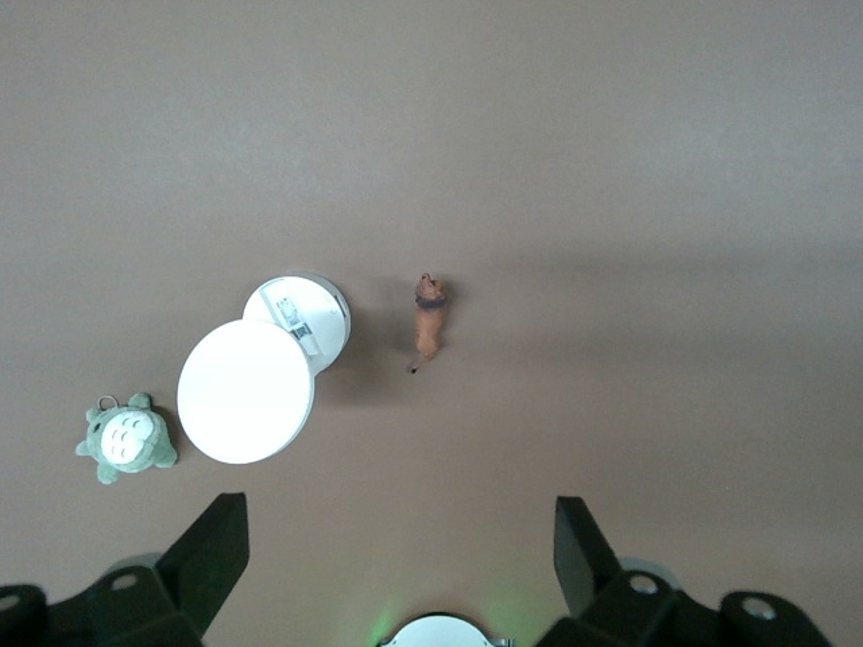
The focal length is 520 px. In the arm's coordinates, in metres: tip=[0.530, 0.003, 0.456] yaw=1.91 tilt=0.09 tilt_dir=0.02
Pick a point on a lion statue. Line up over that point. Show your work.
Lion statue: pixel (429, 314)
Going straight down, the gripper lands at: (436, 321)
Offset right in the image ≈ -0.007 m
Offset up in the image ≈ 0.009 m
Image right, in the arm's axes = (cos(yaw), sin(yaw)) = (cos(1.91), sin(1.91)) = (-0.333, 0.943)
Image up, in the arm's axes = (-sin(yaw), cos(yaw)) = (-0.943, -0.333)
Move = offset right * image right + offset up * image up = -0.007 * (-0.333, 0.943) + 0.009 * (-0.943, -0.333) = (-0.006, -0.010) m
Goal = tip + move = (0.530, 0.003) + (-0.006, -0.010) = (0.524, -0.007) m
Distance to move = sqrt((-0.006)^2 + (-0.010)^2) = 0.012 m
Lined up to begin with (within 0.02 m)? 0.012 < 0.02, so yes
